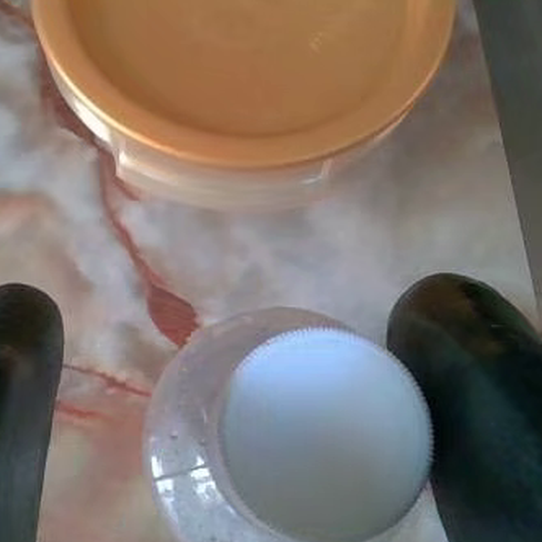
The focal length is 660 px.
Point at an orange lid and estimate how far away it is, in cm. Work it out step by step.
Position in the image: (237, 35)
Edges: (39, 35), (448, 35)
Span in the image = 448 − 39 = 409 px
Actual span ≈ 12.2 cm
Depth = focal length × actual span ÷ span in the image = 660 × 12.2 ÷ 409 = 19.7 cm
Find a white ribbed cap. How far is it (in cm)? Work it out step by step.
Position in the image: (325, 415)
Edges: (221, 436), (430, 436)
Span in the image = 430 − 221 = 209 px
Actual span ≈ 2.6 cm
Depth = focal length × actual span ÷ span in the image = 660 × 2.6 ÷ 209 = 8.2 cm
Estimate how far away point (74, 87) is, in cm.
18.6
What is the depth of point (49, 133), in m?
0.25
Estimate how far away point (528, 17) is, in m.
1.05
